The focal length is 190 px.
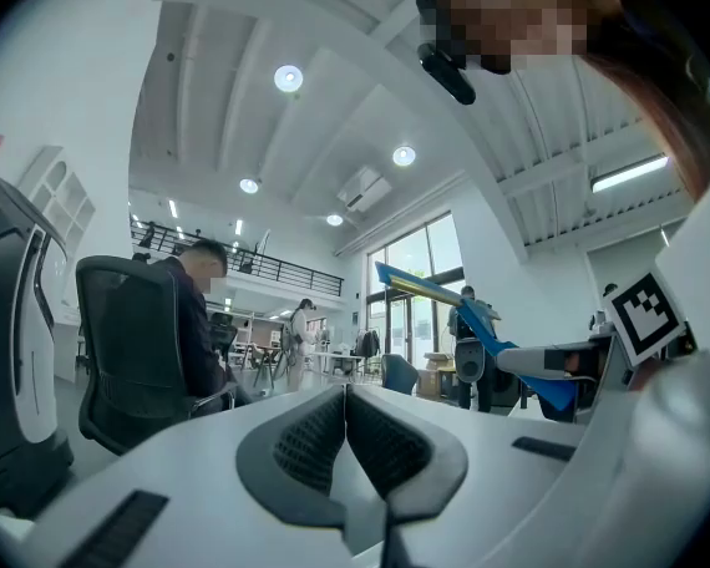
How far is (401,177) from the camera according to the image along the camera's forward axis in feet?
17.293

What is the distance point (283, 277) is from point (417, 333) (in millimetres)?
4853

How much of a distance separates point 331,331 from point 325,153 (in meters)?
6.216

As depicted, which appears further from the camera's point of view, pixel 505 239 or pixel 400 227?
pixel 400 227

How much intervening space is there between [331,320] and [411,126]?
273.34 inches

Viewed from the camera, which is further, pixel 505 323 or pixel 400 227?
pixel 400 227

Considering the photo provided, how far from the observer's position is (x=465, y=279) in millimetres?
4065

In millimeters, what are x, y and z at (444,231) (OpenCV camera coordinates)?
(2576, -1545, 5139)

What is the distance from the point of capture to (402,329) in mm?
5499

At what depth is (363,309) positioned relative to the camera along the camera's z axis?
6799 mm

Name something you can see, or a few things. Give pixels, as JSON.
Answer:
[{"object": "squeegee", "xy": [495, 346]}]

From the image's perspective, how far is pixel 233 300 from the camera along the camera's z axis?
597.6 cm

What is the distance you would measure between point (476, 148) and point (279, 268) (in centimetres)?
635.0

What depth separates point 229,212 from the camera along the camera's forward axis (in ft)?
17.901

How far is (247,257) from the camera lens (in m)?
5.926

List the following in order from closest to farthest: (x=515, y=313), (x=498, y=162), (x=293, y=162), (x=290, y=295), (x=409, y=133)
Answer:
1. (x=498, y=162)
2. (x=515, y=313)
3. (x=409, y=133)
4. (x=293, y=162)
5. (x=290, y=295)

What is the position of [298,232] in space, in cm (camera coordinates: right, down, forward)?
(-218.6, -203.4, 702.4)

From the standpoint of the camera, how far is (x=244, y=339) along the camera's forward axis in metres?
5.565
